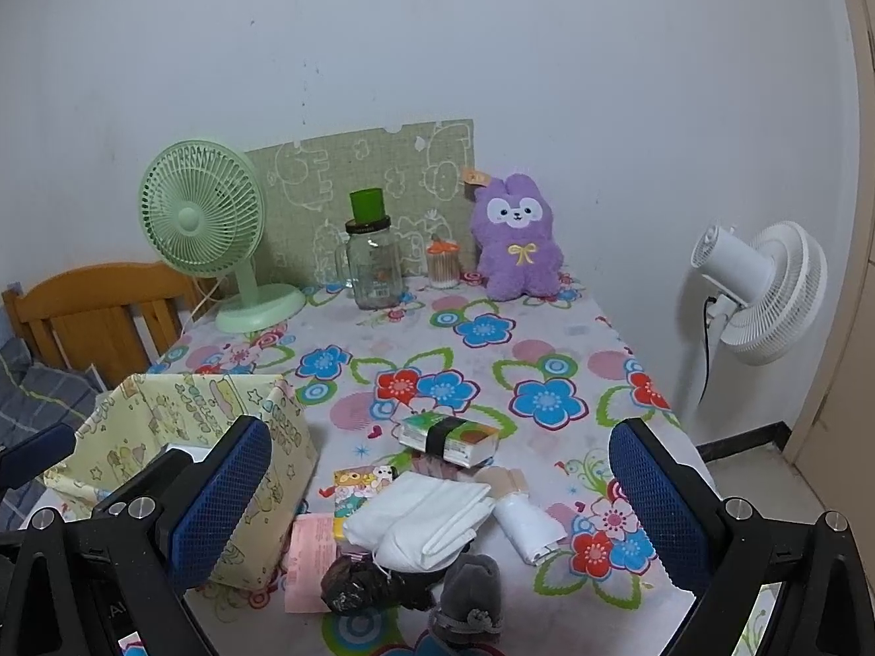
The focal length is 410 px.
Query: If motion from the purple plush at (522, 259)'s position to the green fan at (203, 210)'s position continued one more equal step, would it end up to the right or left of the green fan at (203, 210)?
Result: left
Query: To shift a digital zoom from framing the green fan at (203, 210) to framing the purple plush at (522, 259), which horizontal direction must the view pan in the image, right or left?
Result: right
